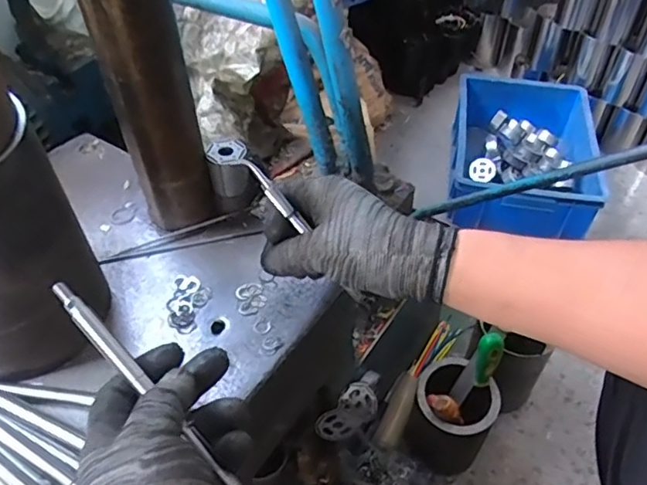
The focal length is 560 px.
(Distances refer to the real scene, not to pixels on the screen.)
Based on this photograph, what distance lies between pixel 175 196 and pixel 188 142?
0.05m

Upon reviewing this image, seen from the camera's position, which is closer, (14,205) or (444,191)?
(14,205)

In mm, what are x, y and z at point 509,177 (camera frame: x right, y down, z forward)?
(374, -132, 1102)

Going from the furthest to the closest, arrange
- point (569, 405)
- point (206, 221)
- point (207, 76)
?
point (569, 405)
point (207, 76)
point (206, 221)

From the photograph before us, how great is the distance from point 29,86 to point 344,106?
0.45m

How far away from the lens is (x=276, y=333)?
0.47m

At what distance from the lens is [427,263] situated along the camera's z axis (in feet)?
1.28

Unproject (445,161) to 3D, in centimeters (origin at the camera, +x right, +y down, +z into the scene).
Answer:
(28.8, -19.2, 129.7)

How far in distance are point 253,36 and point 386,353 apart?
0.49 metres

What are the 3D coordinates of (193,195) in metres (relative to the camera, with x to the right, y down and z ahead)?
(-0.121, -0.045, 0.533)

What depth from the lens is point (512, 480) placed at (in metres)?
0.81

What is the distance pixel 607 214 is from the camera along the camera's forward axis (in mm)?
1210

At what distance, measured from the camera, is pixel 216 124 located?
72.6 centimetres

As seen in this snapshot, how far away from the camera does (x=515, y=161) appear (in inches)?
44.08

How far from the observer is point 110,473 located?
0.919 ft

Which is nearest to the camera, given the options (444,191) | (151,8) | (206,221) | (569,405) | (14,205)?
(14,205)

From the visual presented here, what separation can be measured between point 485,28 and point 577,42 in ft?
1.15

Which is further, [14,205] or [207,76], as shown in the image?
[207,76]

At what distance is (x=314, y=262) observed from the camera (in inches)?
15.90

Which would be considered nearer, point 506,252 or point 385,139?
point 506,252

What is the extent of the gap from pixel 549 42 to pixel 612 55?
0.496 ft

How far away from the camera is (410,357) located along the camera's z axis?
2.837ft

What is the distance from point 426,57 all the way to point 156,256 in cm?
112.1
